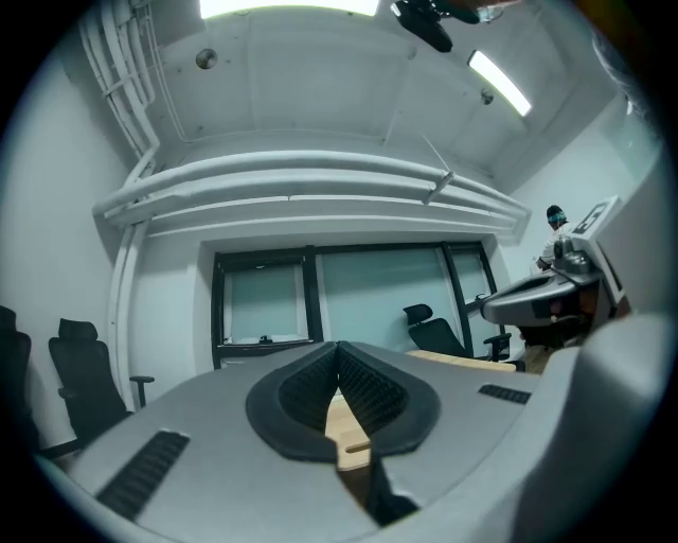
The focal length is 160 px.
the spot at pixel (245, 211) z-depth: 46.3 in
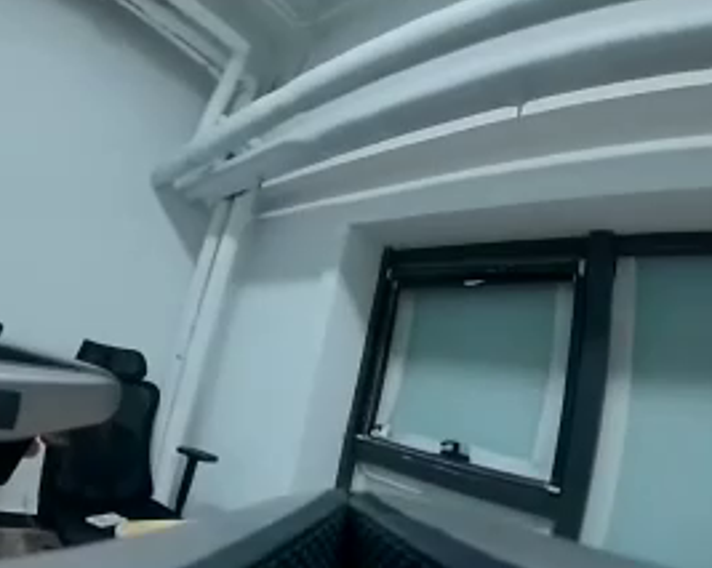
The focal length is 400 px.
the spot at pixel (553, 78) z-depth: 36.7 in
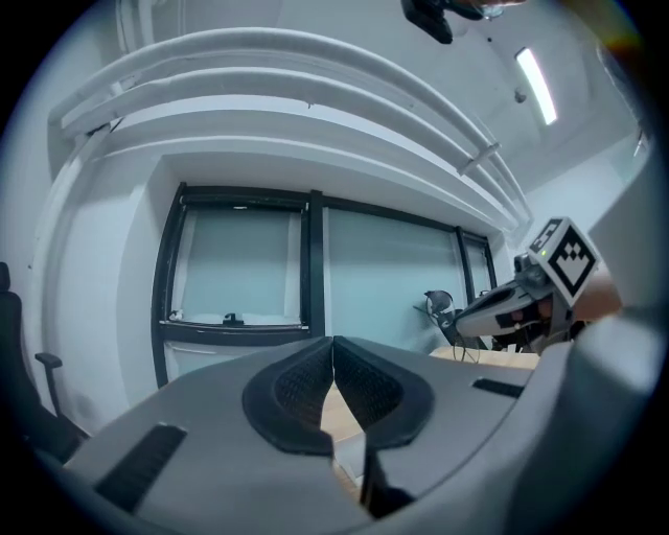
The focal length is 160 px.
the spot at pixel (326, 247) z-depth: 41.4 in
